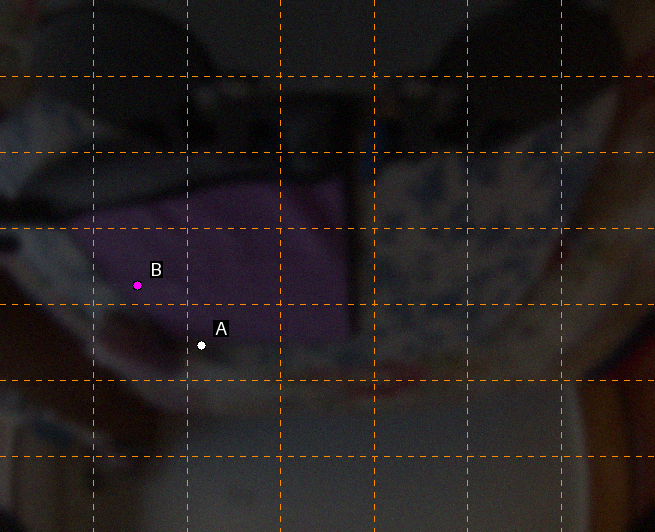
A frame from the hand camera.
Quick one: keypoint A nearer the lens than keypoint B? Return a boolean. False
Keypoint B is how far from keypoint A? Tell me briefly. Straight-line distance, keypoint A to keypoint B: 19.6 cm.
